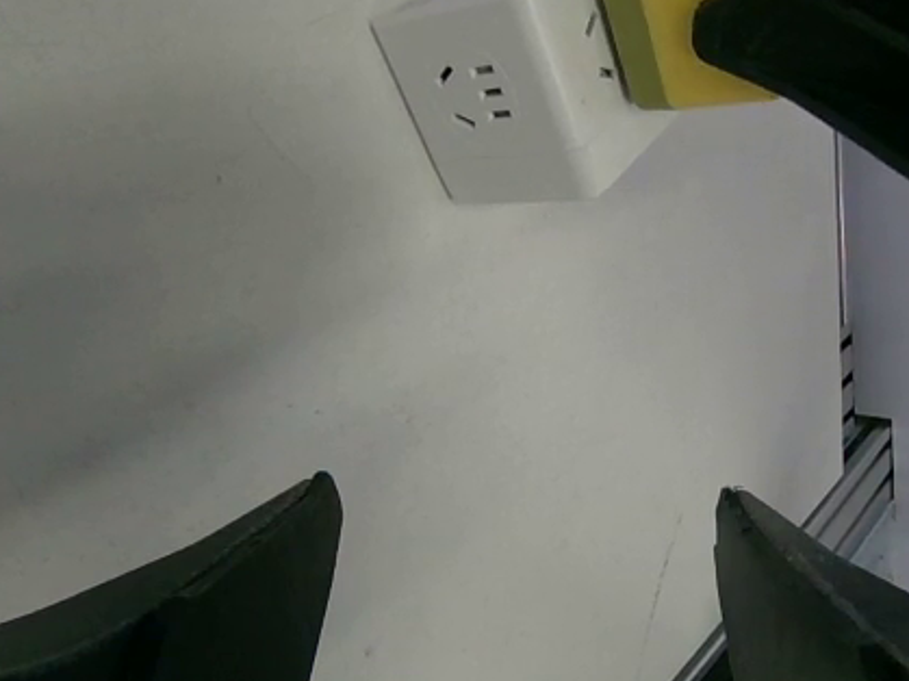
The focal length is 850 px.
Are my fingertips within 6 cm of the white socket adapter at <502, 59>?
No
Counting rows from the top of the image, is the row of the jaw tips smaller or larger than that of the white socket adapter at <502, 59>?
Larger
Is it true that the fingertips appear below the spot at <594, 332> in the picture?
Yes
